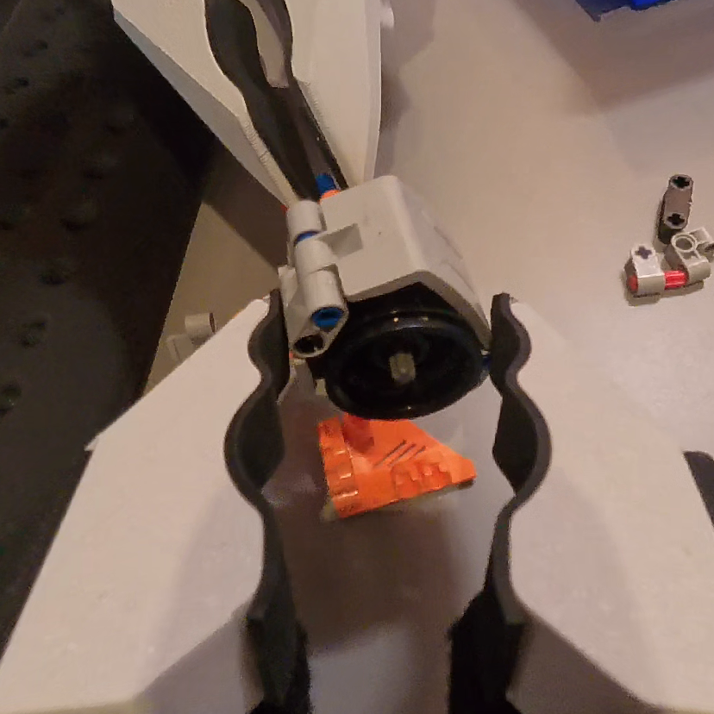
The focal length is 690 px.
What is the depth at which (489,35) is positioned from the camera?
0.921 feet

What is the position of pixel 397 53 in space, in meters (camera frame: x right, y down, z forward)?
(0.017, -0.123, 0.282)

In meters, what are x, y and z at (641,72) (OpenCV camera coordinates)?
(0.108, -0.108, 0.259)

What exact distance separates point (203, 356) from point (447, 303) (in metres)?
0.04

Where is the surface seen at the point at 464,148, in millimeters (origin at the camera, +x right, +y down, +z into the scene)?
(40, -76, 251)

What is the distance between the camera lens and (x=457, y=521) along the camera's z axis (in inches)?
7.18

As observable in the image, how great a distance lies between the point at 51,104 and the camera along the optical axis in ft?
0.85

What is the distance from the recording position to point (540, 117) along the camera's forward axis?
9.97 inches

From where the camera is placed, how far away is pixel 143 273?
22.3 centimetres

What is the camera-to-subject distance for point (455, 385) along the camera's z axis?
13.7 cm

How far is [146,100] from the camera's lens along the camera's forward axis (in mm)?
254

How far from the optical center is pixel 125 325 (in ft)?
0.70

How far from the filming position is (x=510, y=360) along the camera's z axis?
11.8 centimetres
